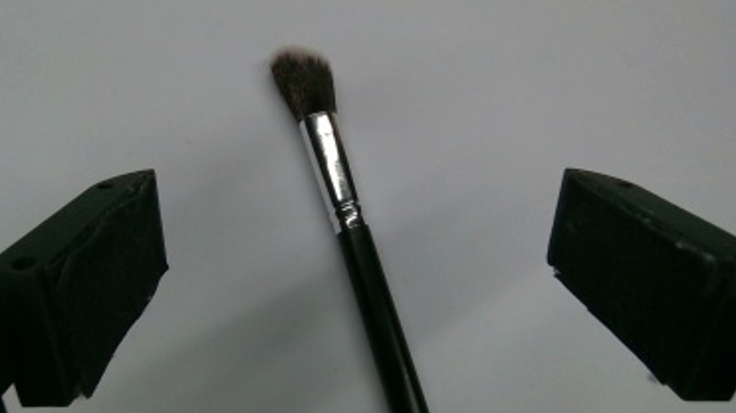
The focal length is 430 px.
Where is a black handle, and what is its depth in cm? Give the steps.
Position in the image: (395, 364)
Endpoints: (367, 333), (399, 323)
Span in pixels = √((399 − 367)² + (333 − 323)²) = 34 px
Actual span ≈ 1.1 cm
Depth = focal length × actual span ÷ span in pixels = 430 × 1.1 ÷ 34 = 13.9 cm
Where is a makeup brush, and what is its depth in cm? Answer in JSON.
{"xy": [302, 72], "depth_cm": 17.1}
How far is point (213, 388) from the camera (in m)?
0.131
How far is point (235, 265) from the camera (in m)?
0.145
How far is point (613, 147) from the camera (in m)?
0.187
